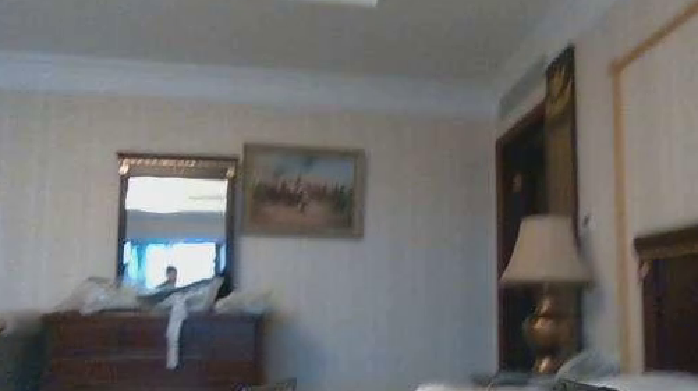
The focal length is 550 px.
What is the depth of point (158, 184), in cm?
350.0
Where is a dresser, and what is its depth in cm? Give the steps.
Location: (109, 356)
Edge pixels: (48, 355), (261, 359)
Apparent size = √((261 − 48)² + (359 − 355)²) = 213 px
Actual size ≈ 112.3 cm
Depth = focal length × actual size / apparent size = 550 × 112.3 / 213 = 290.0 cm
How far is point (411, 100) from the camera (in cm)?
389.4
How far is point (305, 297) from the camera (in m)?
3.650
